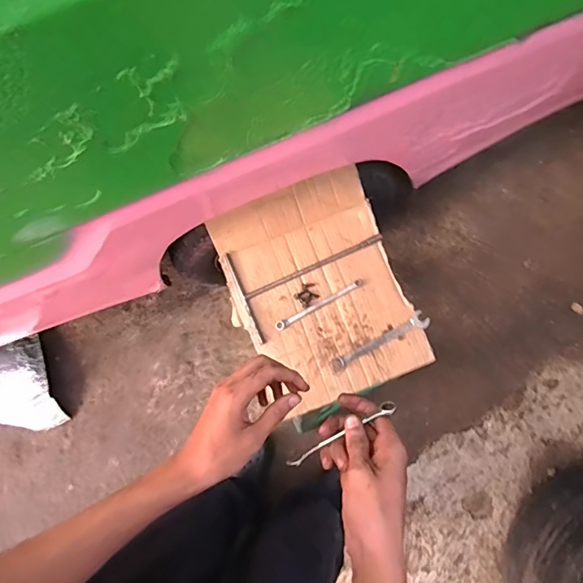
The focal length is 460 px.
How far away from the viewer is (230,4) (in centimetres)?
41.6

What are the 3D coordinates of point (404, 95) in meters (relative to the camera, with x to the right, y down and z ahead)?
(0.161, -0.278, 0.637)

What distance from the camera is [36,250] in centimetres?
70.1

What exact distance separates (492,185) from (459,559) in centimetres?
103.0

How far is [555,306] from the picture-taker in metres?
1.277

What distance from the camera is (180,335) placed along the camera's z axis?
1.374 m

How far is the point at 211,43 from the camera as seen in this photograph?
44.9 cm

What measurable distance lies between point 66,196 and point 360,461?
470 mm

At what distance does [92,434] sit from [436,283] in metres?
1.062

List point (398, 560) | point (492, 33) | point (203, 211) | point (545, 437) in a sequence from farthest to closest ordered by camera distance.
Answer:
point (545, 437) > point (203, 211) > point (492, 33) > point (398, 560)

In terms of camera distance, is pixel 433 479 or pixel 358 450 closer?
pixel 358 450

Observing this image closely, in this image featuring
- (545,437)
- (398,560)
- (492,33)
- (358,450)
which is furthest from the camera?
(545,437)

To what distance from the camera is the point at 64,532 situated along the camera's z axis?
0.404 meters

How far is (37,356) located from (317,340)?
89.2cm

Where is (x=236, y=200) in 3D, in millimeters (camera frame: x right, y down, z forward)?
(-90, -152, 768)

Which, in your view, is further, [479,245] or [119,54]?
[479,245]

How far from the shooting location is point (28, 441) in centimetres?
134.7

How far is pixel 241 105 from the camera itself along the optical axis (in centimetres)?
55.2

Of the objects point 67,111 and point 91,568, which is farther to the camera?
point 67,111

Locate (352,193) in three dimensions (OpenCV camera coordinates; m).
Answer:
(0.122, -0.195, 0.901)

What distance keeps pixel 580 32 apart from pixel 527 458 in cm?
103.7

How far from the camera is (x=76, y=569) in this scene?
397 mm

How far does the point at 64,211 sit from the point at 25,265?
0.171m
